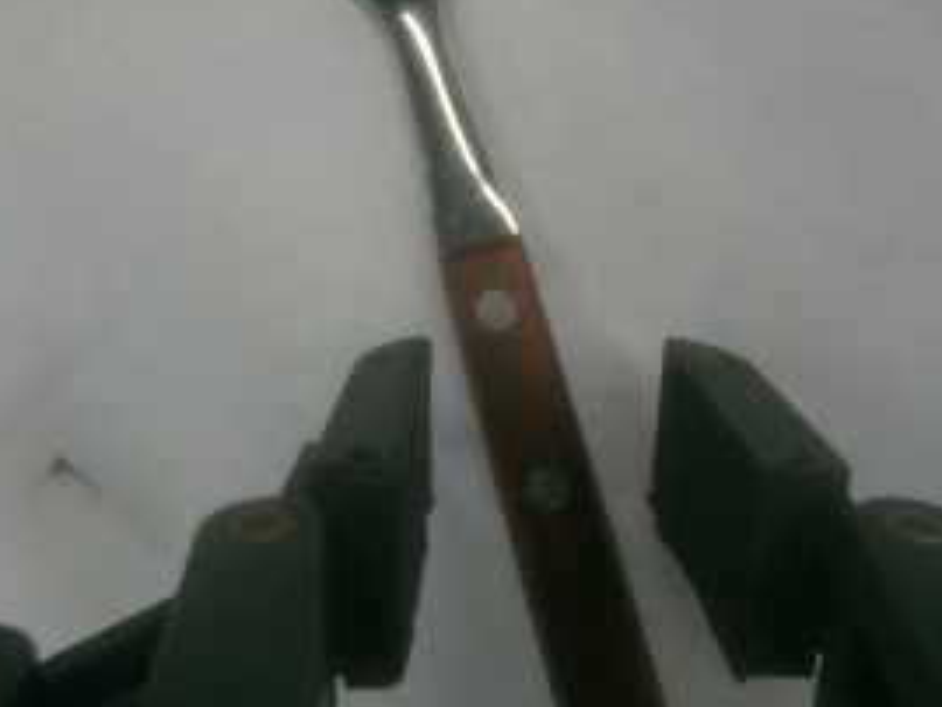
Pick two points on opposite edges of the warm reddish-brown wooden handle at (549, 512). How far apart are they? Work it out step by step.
Physical span: about 1.2 cm
Edges: (508, 525), (595, 499)
Span in the image = sqrt((595 - 508)^2 + (525 - 499)^2) = 91 px
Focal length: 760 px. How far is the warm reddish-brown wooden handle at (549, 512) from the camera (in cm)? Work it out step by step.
Depth = focal length * physical span / span in the image = 760 * 1.2 / 91 = 10.0 cm
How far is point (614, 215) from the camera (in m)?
0.120
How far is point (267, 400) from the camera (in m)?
0.124
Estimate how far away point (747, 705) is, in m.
0.117
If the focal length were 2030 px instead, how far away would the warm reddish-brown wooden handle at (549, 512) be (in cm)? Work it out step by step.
Depth = focal length * physical span / span in the image = 2030 * 1.2 / 91 = 26.8 cm
